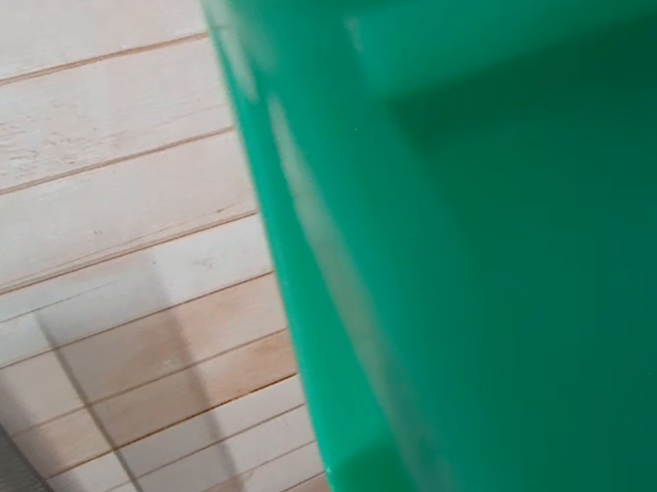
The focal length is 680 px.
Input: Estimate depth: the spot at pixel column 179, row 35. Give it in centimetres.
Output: Depth: 40.6 centimetres.
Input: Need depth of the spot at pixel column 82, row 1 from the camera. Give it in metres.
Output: That's 0.380 metres.
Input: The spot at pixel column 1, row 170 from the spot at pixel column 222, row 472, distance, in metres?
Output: They're about 0.394 metres apart.
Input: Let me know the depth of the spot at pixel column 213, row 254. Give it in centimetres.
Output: The camera is 53.7 centimetres from the spot at pixel column 213, row 254.
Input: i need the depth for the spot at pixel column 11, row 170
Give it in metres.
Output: Looks like 0.444 metres.
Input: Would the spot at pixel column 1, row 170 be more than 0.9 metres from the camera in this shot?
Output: No.
